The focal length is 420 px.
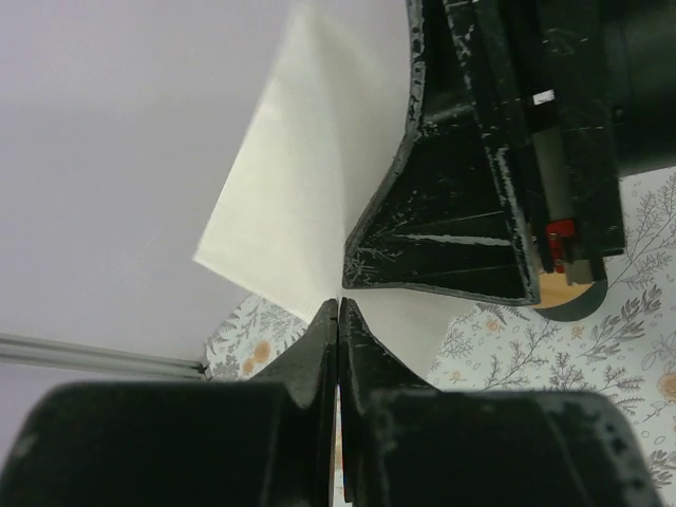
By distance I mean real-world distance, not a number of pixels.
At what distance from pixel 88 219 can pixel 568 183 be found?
621mm

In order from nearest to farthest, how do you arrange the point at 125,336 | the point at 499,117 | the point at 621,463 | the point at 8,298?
the point at 621,463 < the point at 499,117 < the point at 8,298 < the point at 125,336

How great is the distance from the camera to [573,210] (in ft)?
0.373

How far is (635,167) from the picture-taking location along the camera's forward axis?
107 mm

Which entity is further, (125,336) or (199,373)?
(199,373)

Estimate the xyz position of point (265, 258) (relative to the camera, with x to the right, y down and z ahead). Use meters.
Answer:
(-0.034, 0.002, 0.180)

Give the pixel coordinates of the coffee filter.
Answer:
[290,200]

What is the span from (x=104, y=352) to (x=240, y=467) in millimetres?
821

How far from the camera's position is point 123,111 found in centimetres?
50.8

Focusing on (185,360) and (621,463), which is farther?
(185,360)

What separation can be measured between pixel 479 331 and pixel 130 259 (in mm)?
526

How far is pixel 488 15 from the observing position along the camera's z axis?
8.9cm

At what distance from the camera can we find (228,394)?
0.109ft

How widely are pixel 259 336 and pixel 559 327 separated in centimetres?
50.4

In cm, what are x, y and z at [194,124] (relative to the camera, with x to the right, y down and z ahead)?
(-20.3, -17.8, 56.0)

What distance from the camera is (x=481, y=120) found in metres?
0.103

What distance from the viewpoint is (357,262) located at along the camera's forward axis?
16.3 centimetres

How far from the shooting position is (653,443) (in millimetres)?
400
